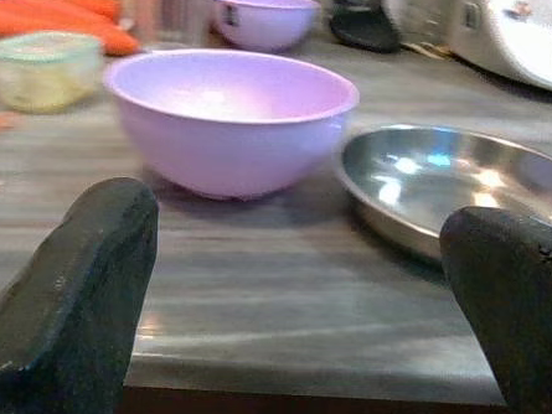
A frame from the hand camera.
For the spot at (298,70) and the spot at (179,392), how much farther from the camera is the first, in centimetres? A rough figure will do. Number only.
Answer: 13
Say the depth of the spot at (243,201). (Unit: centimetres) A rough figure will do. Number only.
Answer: 29
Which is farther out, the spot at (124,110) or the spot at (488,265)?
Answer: spot at (124,110)
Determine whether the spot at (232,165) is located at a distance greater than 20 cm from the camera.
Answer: Yes.
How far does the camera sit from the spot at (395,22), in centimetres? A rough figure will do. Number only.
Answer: 74
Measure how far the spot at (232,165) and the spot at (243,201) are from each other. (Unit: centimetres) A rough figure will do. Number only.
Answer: 4
